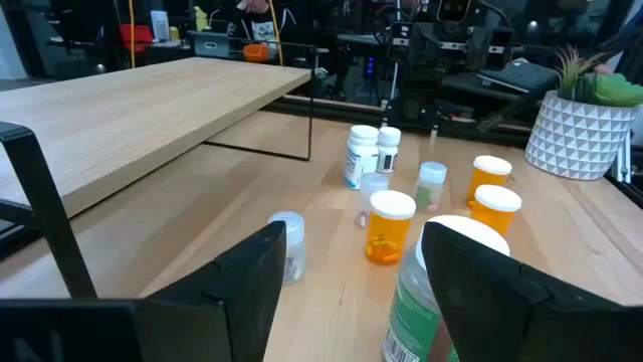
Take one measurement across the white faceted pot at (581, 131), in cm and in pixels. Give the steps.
Physical size: about 13.0 cm
Edge pixels: (573, 178), (587, 104)
Size in the image = sqrt((587 - 573)^2 + (178 - 104)^2) = 75 px
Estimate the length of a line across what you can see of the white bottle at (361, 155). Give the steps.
Physical size: about 9.0 cm
Edge pixels: (357, 188), (366, 126)
Size in the image = sqrt((366 - 357)^2 + (188 - 126)^2) = 63 px
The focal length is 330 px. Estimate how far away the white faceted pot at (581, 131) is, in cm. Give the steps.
Distance from the camera = focal length * physical size / size in the image = 330 * 13.0 / 75 = 57.2 cm
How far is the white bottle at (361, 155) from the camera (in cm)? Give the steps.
Distance from the camera = focal length * physical size / size in the image = 330 * 9.0 / 63 = 47.1 cm
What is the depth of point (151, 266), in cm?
31.5
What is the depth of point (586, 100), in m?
0.556
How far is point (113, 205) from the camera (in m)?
0.399
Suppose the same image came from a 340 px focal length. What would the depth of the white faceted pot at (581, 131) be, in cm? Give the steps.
Distance from the camera = focal length * physical size / size in the image = 340 * 13.0 / 75 = 58.9 cm
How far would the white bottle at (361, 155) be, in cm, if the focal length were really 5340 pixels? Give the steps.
Distance from the camera = focal length * physical size / size in the image = 5340 * 9.0 / 63 = 762.9 cm
